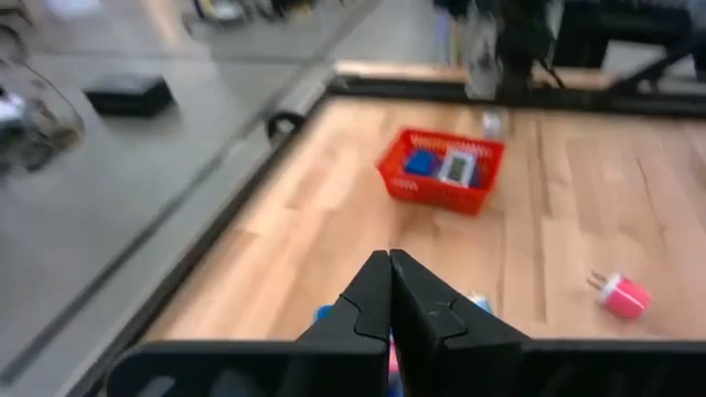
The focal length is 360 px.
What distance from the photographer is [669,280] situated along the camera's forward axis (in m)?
0.375

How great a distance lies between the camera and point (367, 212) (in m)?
0.495

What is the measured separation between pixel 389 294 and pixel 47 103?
12.751 ft

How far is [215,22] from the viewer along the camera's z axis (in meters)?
4.026

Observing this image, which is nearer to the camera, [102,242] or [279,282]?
[279,282]

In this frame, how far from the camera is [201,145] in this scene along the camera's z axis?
2.253 m

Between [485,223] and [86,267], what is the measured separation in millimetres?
1820

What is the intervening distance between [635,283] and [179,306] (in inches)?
19.15

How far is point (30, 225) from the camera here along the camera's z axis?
1854mm

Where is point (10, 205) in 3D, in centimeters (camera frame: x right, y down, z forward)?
(-194.3, 2.2, 198.6)

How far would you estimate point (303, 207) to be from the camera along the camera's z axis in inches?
20.29

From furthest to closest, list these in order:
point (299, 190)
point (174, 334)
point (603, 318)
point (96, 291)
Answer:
1. point (96, 291)
2. point (299, 190)
3. point (174, 334)
4. point (603, 318)

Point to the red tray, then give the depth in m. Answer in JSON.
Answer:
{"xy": [442, 167], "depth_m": 0.517}

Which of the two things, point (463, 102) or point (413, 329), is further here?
point (463, 102)

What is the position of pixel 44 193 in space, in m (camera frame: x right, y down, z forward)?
(-1.803, -0.047, 2.043)

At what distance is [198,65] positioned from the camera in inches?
126.26

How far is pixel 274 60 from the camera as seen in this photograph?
3130mm

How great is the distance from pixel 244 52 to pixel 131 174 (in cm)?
179.4
